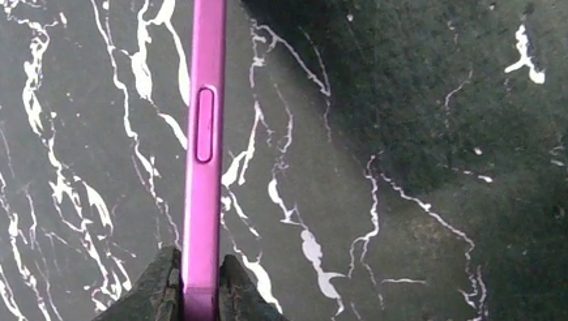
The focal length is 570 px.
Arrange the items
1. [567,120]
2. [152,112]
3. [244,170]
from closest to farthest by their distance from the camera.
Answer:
[567,120], [244,170], [152,112]

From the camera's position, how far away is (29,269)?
0.378m

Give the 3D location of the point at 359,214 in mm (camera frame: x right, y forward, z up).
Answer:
(26, 206, -20)

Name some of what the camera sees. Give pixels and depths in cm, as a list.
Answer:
- purple phone [203,115]: 12.1 cm
- black marbled table [473,141]: 17.7 cm

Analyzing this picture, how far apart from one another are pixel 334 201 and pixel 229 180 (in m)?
0.051

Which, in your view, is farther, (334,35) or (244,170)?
(244,170)

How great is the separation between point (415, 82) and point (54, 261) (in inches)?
10.67

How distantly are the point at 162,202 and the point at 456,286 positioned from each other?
142 millimetres

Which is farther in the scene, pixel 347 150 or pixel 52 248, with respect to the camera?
pixel 52 248

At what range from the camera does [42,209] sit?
1.133ft

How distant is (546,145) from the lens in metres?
0.165

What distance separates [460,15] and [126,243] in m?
0.204

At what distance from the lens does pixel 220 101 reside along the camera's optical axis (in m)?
0.123

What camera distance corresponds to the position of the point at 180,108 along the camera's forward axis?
0.810 ft

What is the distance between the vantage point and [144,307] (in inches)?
3.89

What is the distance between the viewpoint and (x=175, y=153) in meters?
0.256

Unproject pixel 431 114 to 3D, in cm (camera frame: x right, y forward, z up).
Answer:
(4.5, 18.2, 1.4)

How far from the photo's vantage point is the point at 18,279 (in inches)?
15.55
